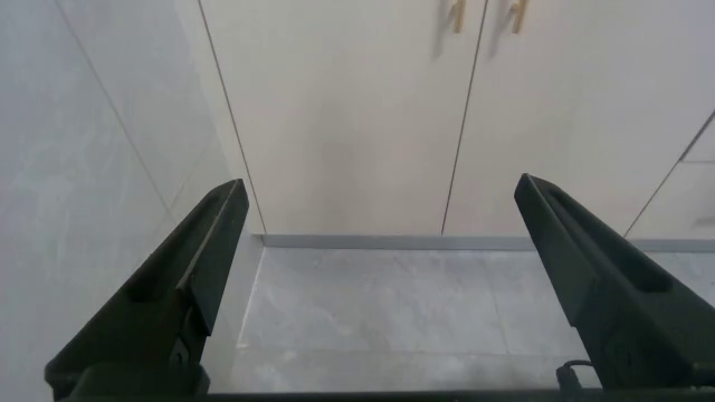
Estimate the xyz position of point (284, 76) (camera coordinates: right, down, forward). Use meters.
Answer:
(-0.114, -0.203, 0.577)

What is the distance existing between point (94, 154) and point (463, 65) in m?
0.498

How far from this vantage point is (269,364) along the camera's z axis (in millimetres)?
734

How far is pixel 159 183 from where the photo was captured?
1.571ft

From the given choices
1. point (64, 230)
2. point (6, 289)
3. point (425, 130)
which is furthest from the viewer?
point (425, 130)

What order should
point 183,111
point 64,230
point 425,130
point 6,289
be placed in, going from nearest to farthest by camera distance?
point 6,289 → point 64,230 → point 183,111 → point 425,130

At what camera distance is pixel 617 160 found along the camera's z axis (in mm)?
671

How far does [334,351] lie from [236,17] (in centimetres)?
63.5

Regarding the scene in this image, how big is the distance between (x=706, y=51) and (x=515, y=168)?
0.311m

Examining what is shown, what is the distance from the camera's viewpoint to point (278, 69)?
0.569m

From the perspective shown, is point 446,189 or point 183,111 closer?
point 183,111

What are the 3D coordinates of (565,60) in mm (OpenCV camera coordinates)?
(319, -218, 545)

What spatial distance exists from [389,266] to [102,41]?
70.1cm

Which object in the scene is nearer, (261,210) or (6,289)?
(6,289)

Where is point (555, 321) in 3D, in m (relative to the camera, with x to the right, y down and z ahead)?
(0.445, 0.261, 0.797)

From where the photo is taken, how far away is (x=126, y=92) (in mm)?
411

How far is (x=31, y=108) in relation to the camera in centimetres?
29.5

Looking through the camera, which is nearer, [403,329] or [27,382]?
[27,382]

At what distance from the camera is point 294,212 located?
77.0 centimetres

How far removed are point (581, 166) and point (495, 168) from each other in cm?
16.4

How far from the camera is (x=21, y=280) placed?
28.8 cm

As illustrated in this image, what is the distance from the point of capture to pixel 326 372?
2.377 ft

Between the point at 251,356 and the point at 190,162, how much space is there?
0.423 m
